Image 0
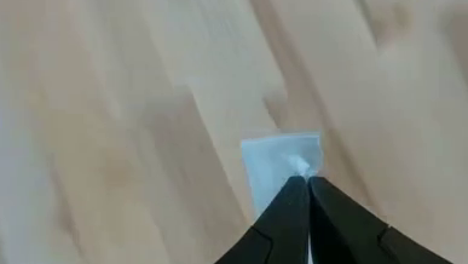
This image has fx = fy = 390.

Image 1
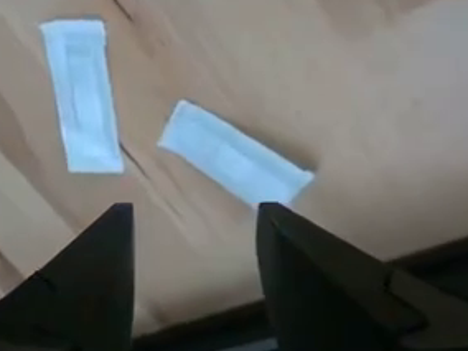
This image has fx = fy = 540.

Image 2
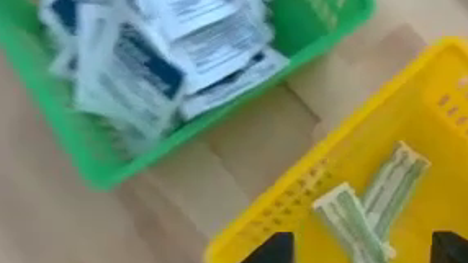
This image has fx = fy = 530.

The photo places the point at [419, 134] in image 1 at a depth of 0.172 metres.
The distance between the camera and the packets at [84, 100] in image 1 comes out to 0.182 metres.
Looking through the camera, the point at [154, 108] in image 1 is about 0.180 metres away.
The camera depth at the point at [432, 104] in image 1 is 0.166 metres.
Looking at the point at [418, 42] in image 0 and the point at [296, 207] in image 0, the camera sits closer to the point at [296, 207] in image 0.
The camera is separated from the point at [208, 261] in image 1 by 0.218 metres.
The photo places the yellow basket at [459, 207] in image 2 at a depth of 0.267 metres.
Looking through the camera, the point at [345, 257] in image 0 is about 0.068 metres away.
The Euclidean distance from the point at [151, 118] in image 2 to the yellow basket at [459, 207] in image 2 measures 0.164 metres.
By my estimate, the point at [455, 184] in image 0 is 0.151 metres from the camera.
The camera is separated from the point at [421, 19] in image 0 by 0.157 metres.
